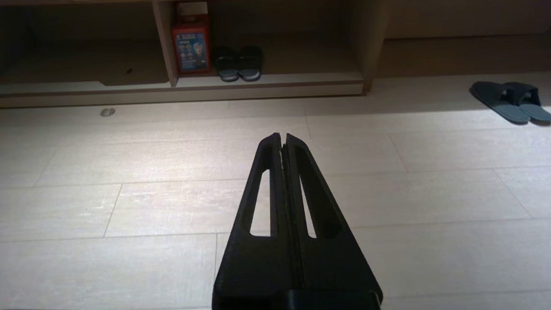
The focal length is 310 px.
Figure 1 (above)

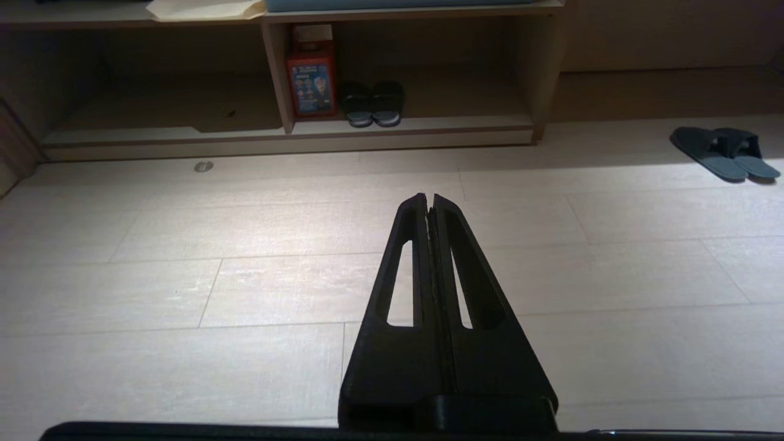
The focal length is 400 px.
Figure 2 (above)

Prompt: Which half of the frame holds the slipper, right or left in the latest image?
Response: right

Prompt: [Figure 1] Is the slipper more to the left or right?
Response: right

